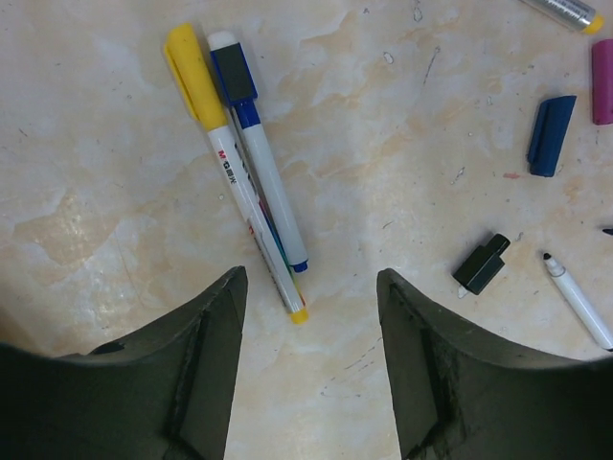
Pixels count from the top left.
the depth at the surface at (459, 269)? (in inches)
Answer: 8.0 in from the camera.
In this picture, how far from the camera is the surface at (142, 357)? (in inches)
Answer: The depth is 2.5 in.
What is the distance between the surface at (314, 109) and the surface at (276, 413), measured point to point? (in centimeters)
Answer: Around 16.0 cm, point to point.
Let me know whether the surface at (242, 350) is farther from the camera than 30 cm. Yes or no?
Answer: No
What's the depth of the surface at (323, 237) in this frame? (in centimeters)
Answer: Its depth is about 18.7 cm.
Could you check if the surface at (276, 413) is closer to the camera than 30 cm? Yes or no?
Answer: Yes
